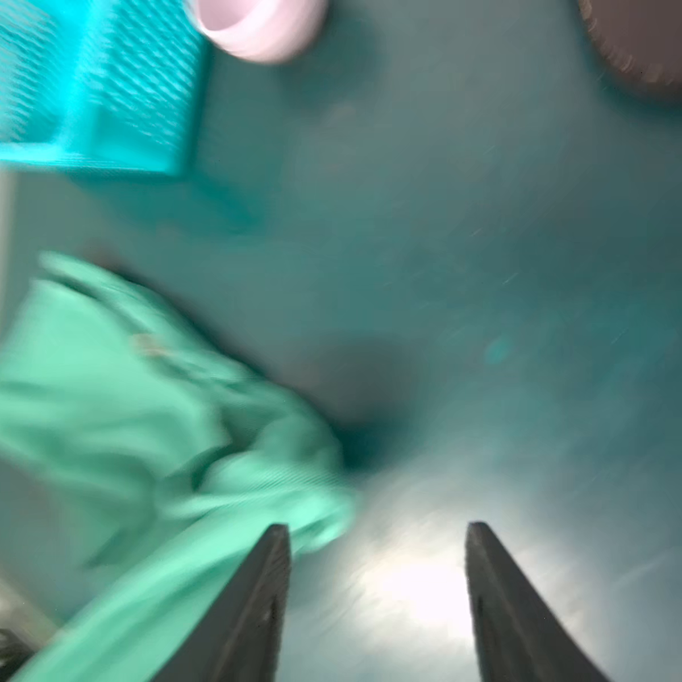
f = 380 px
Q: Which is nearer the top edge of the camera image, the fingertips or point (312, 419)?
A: Point (312, 419).
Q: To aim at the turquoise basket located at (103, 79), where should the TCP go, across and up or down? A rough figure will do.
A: Left by 208mm, up by 123mm.
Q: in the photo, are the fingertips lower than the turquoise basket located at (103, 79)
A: Yes.
